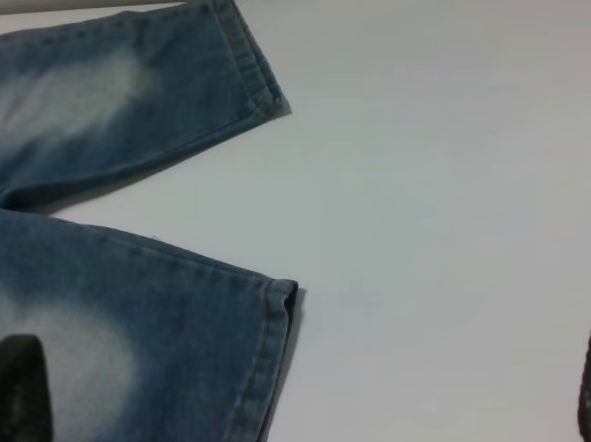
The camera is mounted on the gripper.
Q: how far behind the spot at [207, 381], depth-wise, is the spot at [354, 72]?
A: 18.3 cm
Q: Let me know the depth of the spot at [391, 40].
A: 63.1 cm
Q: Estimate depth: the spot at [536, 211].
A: 49.1 cm
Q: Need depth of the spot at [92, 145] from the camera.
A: 55.7 cm
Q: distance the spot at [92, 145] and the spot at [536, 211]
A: 34.0 cm
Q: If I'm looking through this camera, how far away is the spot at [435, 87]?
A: 58.5 cm
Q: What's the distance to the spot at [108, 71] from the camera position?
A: 61.5 cm
